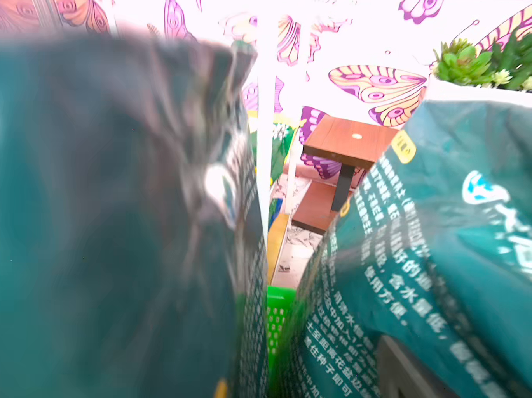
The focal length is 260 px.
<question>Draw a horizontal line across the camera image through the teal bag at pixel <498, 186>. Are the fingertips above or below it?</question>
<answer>below</answer>
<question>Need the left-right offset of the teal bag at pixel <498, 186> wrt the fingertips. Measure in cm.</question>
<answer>6.2 centimeters to the right</answer>
